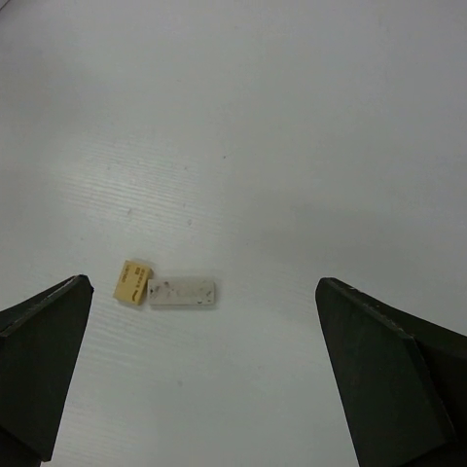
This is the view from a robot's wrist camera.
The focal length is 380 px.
**Question:** The small tan eraser located at (x=133, y=276) — how far ahead of the fingertips along the approach axis in inches? Leave out the unit.
**Answer:** 3.7

**Question:** The white eraser located at (x=179, y=291) — how far ahead of the fingertips along the approach axis in inches? Leave out the unit.
**Answer:** 3.3

**Question:** quick check: the white eraser located at (x=179, y=291) left or right of the tool tip
**Answer:** left

**Question:** In order to align with the small tan eraser located at (x=133, y=276), should the arm translate left or right?
**Answer:** left

